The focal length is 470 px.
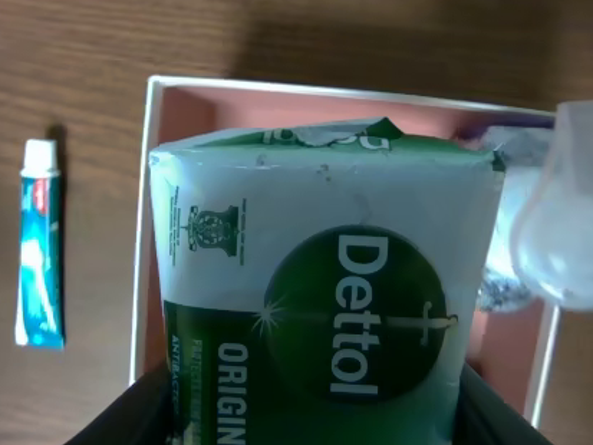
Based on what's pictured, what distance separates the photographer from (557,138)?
133 mm

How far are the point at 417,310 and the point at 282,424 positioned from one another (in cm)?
2.6

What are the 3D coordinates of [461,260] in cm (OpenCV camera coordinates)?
(2.3, 0.5, 6.5)

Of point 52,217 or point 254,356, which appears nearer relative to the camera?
point 254,356

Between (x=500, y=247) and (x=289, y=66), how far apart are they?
181 mm

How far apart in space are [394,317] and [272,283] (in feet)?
0.059

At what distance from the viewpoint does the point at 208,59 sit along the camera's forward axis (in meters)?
0.297

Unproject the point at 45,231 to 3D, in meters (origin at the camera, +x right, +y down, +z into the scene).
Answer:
(-0.163, 0.006, 0.309)

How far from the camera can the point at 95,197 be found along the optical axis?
1.049 ft

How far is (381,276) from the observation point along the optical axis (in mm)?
65

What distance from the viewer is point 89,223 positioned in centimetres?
32.3

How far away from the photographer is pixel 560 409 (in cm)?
28.9

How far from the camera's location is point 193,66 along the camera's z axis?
29.9 cm

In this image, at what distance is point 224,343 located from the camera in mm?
69

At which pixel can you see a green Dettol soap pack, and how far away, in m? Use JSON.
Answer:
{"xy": [335, 297], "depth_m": 0.066}

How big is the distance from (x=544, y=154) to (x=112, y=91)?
26.1 cm

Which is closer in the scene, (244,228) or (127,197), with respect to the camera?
(244,228)

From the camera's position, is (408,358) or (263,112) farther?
(263,112)
